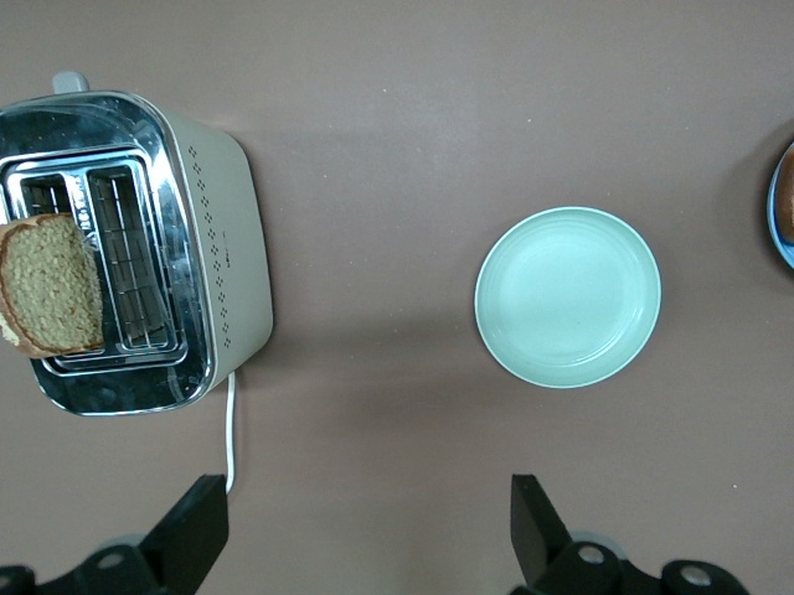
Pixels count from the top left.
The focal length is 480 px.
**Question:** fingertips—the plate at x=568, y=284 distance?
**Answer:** about 42.4 cm

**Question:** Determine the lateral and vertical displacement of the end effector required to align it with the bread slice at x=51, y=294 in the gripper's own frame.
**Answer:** left by 25.1 cm / up by 5.2 cm

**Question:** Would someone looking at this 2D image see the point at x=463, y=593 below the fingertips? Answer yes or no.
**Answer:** yes

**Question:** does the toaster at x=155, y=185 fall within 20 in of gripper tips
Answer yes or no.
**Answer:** yes

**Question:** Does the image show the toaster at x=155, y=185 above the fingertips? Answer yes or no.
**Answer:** yes

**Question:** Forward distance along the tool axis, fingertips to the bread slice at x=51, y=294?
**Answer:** about 19.6 cm

